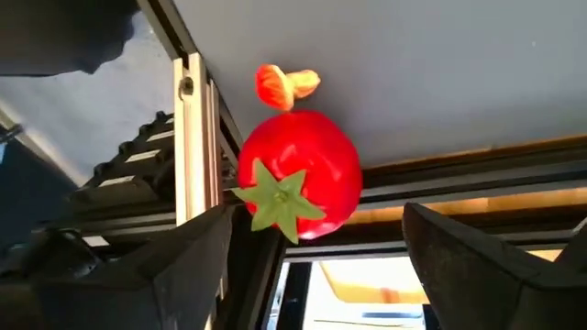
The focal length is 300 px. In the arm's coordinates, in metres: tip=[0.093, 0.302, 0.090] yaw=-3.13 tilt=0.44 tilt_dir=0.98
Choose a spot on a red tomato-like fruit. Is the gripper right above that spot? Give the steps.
Red tomato-like fruit: pixel (304, 174)
Where the gripper would land: (353, 97)
Gap right in the image ≈ -0.014 m
Gap up in the image ≈ -0.012 m
Image right, in the arm's axes = (cos(yaw), sin(yaw)) = (cos(-3.13), sin(-3.13)) = (-1.000, -0.012)
Image up, in the arm's axes = (-sin(yaw), cos(yaw)) = (0.012, -1.000)
Move = gap right * image right + gap up * image up = -0.014 * (-1.000, -0.012) + (-0.012) * (0.012, -1.000) = (0.014, 0.012) m
New position = tip + move = (0.093, 0.302) + (0.014, 0.012) = (0.107, 0.314) m
Length of the move = sqrt(0.014^2 + 0.012^2) = 0.018 m
Lined up (within 0.02 m)? 0.018 < 0.02, so yes
